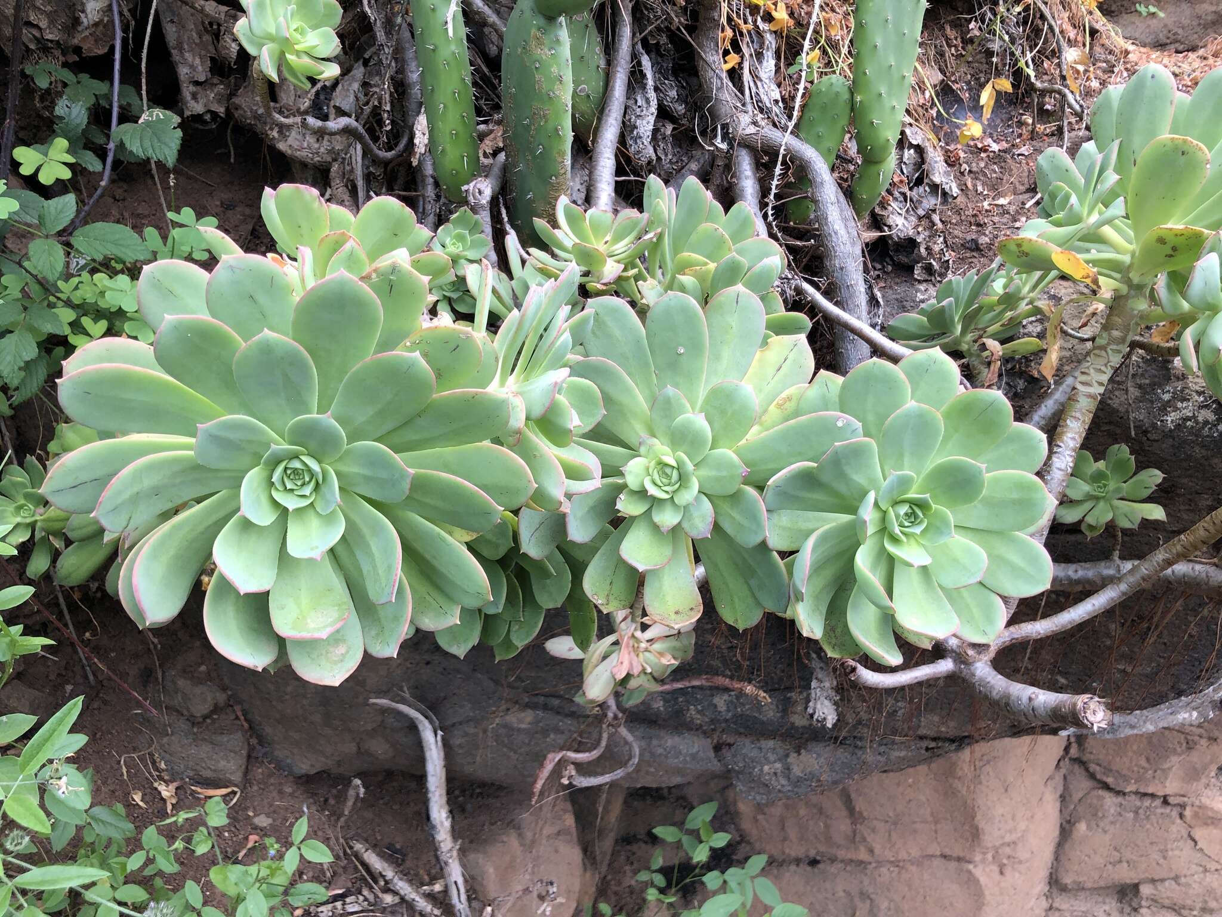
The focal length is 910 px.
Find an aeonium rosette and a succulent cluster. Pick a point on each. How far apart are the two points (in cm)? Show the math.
Aeonium rosette: at (290, 464), depth: about 49.1 cm
Succulent cluster: at (528, 450), depth: about 49.3 cm
Gap across the image: about 12.9 cm
Depth gap = 49.3 - 49.1 = 0.2 cm
Distance = sqrt(gap across the image^2 + depth gap^2) = sqrt(12.9^2 + 0.2^2) = 12.9 cm
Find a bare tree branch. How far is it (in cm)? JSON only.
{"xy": [1034, 699], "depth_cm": 61.9}
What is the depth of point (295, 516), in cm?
49.2
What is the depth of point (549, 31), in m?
0.76
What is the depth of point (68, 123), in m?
0.89
